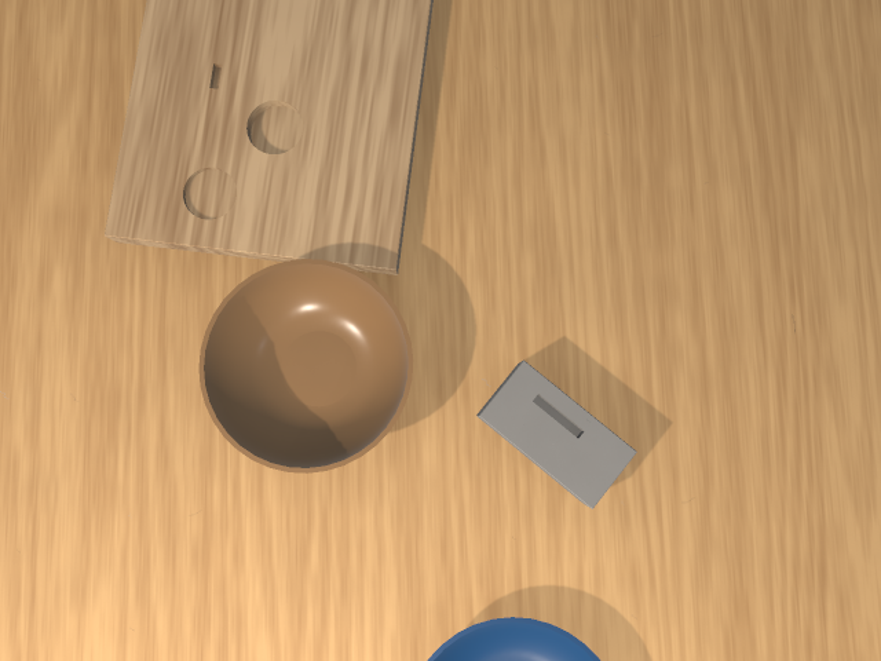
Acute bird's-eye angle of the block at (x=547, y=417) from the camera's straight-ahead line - 48°
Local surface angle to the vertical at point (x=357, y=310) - 45°
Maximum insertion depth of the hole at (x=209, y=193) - 0.004 m
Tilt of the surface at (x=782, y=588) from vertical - 90°
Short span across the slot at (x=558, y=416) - 0.006 m
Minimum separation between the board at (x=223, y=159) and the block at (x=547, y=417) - 0.100 m
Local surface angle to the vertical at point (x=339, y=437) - 42°
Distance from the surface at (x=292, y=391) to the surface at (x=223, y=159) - 0.160 m
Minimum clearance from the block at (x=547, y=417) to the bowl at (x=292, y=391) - 0.045 m
